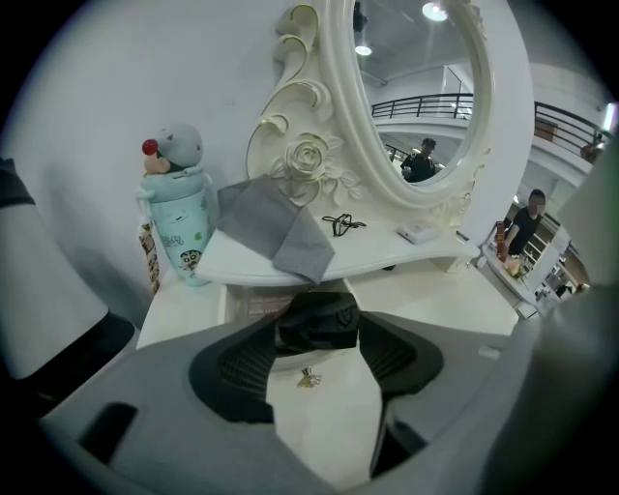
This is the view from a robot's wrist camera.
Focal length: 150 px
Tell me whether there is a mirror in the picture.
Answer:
Yes, there is a mirror in an ornate white frame.
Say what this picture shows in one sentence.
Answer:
A wide-angle view from a gripper shows a white dressing table with an ornate mirror, a light blue cartoon-decorated cup and a grey cloth.
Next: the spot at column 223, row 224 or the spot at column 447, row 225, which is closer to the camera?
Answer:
spot at column 223, row 224
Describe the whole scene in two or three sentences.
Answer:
A gripper with grey and black parts reaches toward a white vanity table with a carved, oval-framed mirror. On the table are a light blue cup with a plush-like grey top, a folded grey cloth, a dark hair-clip-like item and a small pale box-like item. To the right, a person in dark clothes stands by another table, with a black-railed upper level behind.
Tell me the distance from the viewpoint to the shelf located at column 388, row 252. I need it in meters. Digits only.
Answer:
0.213
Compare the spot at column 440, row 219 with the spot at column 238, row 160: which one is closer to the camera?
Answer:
spot at column 238, row 160
